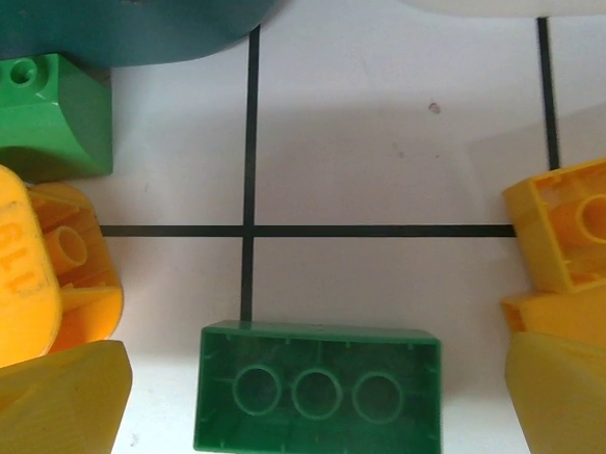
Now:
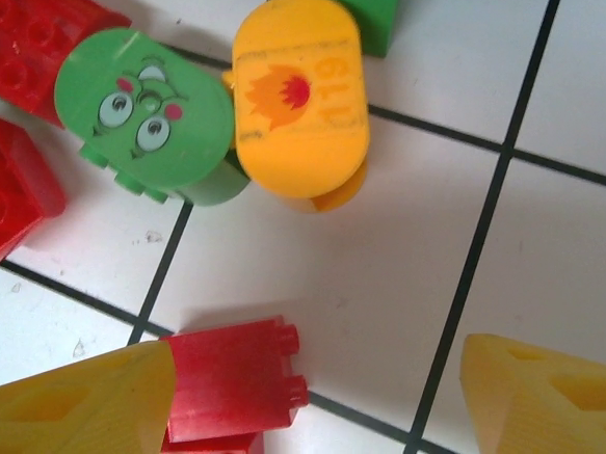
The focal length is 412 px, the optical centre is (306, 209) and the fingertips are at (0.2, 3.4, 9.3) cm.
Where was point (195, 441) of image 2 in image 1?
out of view
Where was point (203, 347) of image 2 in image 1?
out of view
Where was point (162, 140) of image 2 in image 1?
out of view
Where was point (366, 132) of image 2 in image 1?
[55, 292]
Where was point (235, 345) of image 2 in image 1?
out of view
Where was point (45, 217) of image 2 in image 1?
out of view
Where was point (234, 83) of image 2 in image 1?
out of view
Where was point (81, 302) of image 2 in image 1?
out of view
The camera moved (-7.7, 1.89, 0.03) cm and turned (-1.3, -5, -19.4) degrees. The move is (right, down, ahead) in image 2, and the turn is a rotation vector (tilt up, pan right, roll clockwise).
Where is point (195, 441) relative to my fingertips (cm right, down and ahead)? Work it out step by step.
Match in image 1: out of view, so can't triangulate
Depth by eye ≈ 12.5 cm
Right of the camera = (x − centre x) × depth / focal length = (195 − 306) × 12.5 / 412 = -3.4 cm
Down from the camera = (y − centre y) × depth / focal length = (441 − 209) × 12.5 / 412 = 7.0 cm
From the fingertips = (right, down, depth) − fingertips = (-3.4, 7.0, 12.5) − (0.2, 3.4, 9.3) = (-3.6, 3.6, 3.2) cm
Between the fingers? no
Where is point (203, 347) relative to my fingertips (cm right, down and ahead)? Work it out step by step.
Match in image 1: out of view, so can't triangulate
Depth by eye ≈ 12.6 cm
Right of the camera = (x − centre x) × depth / focal length = (203 − 306) × 12.6 / 412 = -3.1 cm
Down from the camera = (y − centre y) × depth / focal length = (347 − 209) × 12.6 / 412 = 4.2 cm
From the fingertips = (right, down, depth) − fingertips = (-3.1, 4.2, 12.6) − (0.2, 3.4, 9.3) = (-3.3, 0.8, 3.3) cm
Between the fingers? no
